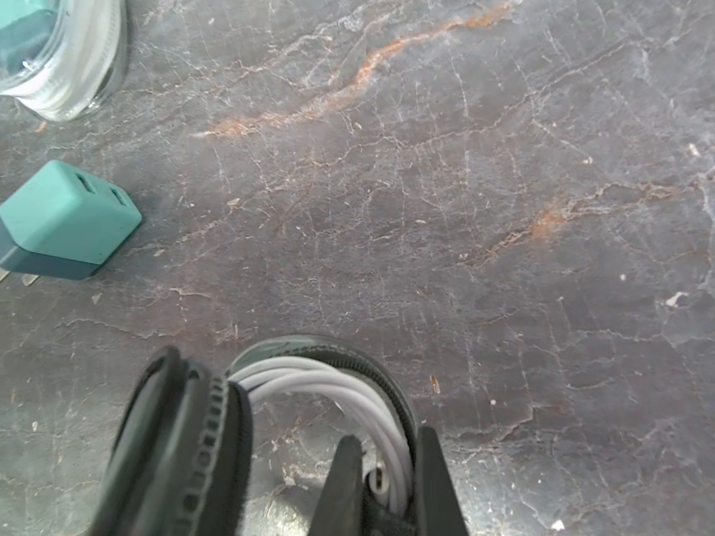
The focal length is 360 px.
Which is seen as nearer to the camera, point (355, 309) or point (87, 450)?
point (355, 309)

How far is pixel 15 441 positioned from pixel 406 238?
22.8cm

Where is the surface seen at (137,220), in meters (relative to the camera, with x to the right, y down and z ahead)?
(-0.116, -0.023, 0.195)

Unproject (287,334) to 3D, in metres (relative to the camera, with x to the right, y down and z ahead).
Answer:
(-0.033, 0.029, 0.172)

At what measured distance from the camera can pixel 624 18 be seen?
0.504 feet

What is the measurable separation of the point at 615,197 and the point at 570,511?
0.12 metres

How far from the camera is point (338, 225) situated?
0.568ft

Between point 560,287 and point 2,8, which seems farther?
point 2,8

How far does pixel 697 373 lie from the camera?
5.12 inches

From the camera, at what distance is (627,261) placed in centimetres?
14.1

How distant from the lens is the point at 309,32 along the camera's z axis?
0.19 meters

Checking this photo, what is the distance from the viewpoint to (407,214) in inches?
6.52

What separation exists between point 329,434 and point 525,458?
3.27 inches

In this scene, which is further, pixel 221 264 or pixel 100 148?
pixel 100 148

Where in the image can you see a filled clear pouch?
[38,36]

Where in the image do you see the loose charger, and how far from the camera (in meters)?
(61,222), 0.166 meters

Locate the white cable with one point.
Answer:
(319, 388)

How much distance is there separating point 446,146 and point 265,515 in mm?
177

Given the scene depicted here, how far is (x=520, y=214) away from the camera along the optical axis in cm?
15.3

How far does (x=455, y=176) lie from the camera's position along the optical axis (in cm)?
16.3
